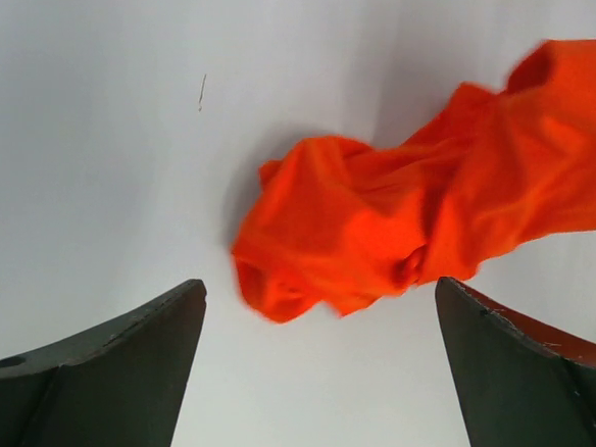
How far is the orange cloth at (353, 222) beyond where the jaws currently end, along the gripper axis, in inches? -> Around 3.4 inches to go.
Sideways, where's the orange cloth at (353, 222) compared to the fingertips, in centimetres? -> Around 2.1 centimetres to the right.
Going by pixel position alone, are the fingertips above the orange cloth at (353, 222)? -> No.
